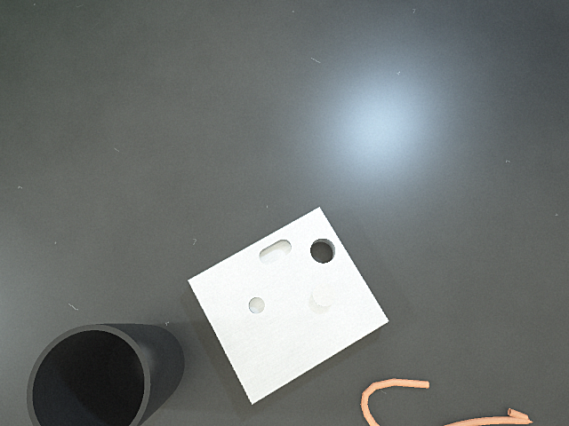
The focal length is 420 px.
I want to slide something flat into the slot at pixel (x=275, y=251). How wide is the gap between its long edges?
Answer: 1.2 centimetres.
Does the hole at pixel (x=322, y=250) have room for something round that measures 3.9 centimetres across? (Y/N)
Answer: N.
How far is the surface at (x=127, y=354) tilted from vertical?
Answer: 90 deg.
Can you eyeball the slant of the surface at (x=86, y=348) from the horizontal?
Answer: 88 deg.
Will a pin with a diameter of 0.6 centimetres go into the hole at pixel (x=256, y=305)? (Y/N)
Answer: Y.
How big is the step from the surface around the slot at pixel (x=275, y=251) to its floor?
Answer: 1.0 centimetres.
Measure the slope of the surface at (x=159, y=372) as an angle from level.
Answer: 89 deg.
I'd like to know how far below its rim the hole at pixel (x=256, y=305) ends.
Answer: 0.9 centimetres.
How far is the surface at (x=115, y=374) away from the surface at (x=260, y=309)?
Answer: 11.4 centimetres.
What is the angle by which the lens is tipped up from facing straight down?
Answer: 13 deg.
